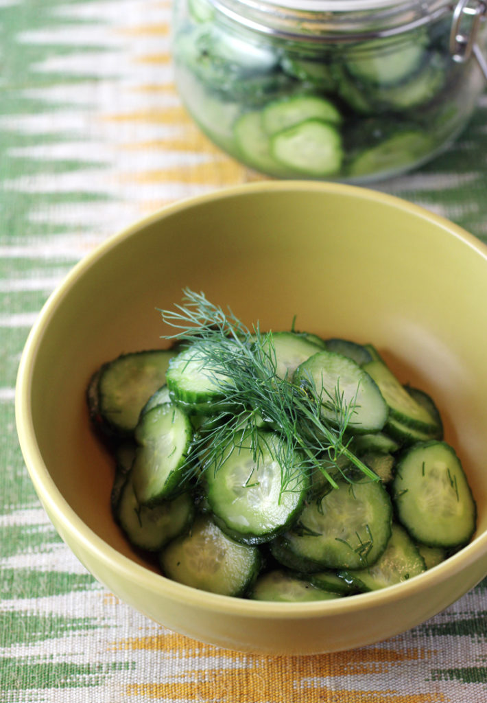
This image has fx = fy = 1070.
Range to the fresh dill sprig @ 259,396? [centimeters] 36.9
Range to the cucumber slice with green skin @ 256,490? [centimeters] 35.5
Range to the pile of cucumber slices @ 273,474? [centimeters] 35.5
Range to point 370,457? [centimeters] 38.0
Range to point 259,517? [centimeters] 34.9
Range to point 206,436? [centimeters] 37.5
